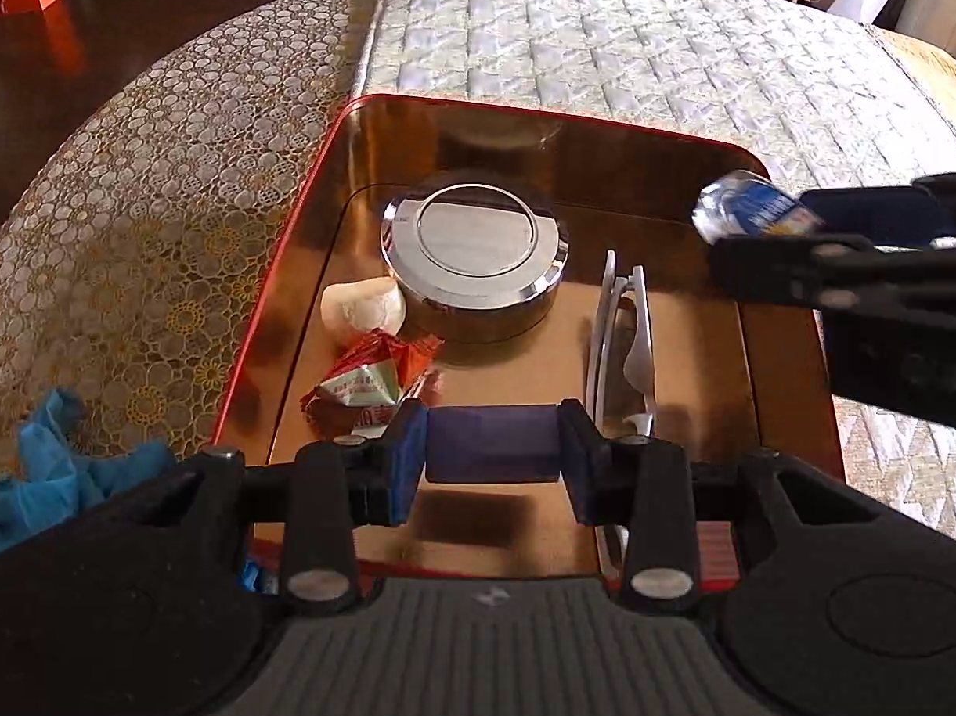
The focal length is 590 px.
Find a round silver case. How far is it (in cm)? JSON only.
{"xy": [478, 261], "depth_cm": 22.5}
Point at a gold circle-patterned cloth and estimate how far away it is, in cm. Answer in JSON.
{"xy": [116, 286], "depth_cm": 24.5}
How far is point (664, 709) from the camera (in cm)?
4.1
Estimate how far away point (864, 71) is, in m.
0.446
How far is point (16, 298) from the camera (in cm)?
23.3
